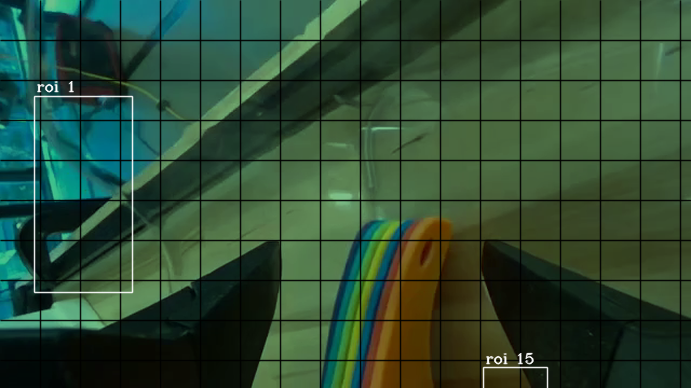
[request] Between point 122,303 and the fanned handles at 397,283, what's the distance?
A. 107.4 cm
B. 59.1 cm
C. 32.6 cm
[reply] C
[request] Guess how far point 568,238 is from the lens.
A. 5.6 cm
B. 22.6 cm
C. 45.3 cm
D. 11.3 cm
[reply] D
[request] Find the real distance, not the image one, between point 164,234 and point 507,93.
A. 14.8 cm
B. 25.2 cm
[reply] B
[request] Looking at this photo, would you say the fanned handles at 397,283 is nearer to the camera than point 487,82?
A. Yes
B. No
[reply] A
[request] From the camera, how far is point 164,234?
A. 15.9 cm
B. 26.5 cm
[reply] B
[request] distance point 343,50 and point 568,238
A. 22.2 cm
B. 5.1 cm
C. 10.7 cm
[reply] C
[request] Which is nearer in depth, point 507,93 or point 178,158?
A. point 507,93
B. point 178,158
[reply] A
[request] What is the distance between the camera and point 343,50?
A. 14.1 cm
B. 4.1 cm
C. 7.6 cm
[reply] A
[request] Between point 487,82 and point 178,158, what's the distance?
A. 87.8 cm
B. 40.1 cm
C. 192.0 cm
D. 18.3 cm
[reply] D
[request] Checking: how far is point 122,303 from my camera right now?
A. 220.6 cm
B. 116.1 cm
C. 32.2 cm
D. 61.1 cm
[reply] C
